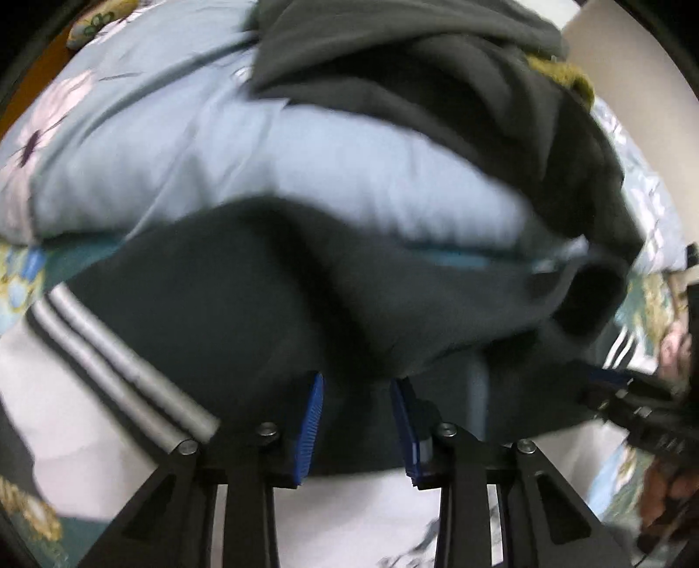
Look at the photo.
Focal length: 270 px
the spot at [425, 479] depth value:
6.3 cm.
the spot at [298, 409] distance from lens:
8.8 cm.
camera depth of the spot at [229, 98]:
14.1 cm.
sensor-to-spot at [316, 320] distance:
12.8 cm.
